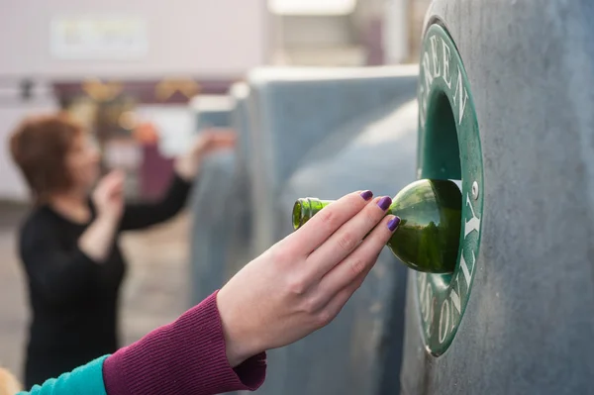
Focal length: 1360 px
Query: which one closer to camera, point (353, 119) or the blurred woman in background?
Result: point (353, 119)
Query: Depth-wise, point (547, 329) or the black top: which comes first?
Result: point (547, 329)
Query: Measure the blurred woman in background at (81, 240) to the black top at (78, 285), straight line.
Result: roughly 0.6 feet
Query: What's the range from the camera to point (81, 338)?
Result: roughly 13.0 feet
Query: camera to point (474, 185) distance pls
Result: roughly 6.5 feet
